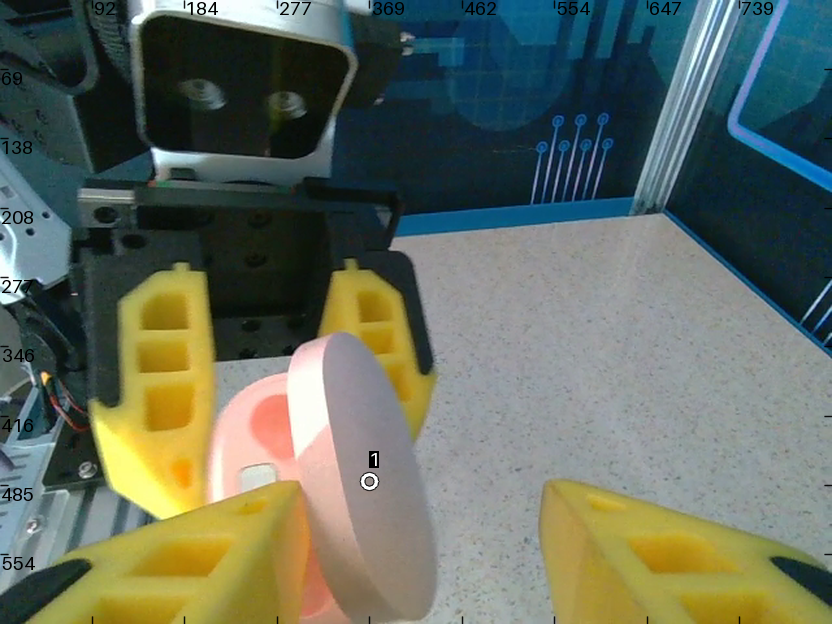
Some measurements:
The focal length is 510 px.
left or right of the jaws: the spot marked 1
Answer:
Left, I think.
